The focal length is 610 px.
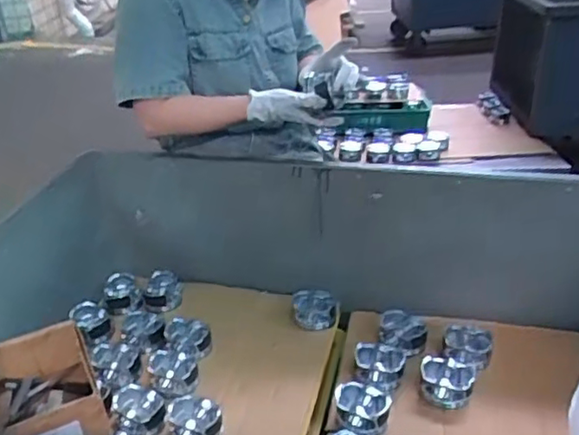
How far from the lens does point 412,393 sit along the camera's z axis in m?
0.970

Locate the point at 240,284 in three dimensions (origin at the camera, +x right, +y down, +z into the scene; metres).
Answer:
(-0.100, 0.136, 1.233)

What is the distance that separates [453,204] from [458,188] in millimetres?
30

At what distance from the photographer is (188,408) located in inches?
36.61

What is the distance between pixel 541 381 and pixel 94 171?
2.779 ft

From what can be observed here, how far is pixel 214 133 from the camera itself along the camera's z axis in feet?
3.731

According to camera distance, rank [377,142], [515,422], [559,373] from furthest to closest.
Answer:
[377,142]
[559,373]
[515,422]

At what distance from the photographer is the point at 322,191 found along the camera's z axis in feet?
3.460

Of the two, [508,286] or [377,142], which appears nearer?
[508,286]

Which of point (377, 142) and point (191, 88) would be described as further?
point (377, 142)

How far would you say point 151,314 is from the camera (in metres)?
1.131

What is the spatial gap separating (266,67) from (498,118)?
1.458 meters

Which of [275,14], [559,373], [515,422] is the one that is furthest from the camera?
[275,14]

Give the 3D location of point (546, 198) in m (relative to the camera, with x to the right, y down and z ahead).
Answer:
(0.400, -0.028, 0.972)

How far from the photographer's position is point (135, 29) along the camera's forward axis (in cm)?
101.1

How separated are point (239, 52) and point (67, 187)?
0.389 metres

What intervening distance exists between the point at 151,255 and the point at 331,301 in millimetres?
370

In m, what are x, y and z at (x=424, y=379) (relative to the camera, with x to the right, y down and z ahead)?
(0.211, 0.254, 0.953)

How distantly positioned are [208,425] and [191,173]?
1.486 ft

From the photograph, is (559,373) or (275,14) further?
(275,14)

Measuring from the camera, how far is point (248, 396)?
101.0 cm

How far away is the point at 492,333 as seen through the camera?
1.024 meters

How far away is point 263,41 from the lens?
43.89 inches
